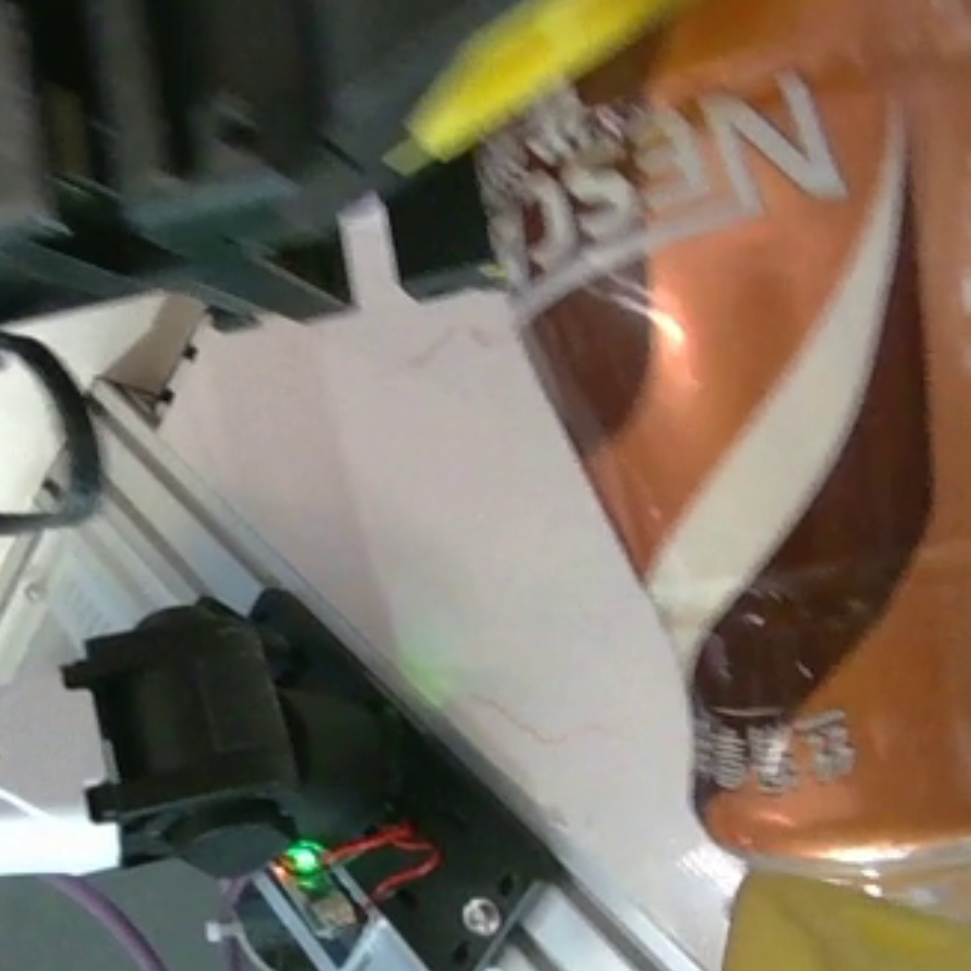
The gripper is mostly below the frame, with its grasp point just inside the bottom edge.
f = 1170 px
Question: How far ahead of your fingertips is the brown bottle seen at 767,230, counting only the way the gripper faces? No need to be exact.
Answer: Approx. 4 cm.

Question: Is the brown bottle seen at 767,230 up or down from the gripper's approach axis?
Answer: Up.

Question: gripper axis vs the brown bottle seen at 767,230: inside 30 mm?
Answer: no

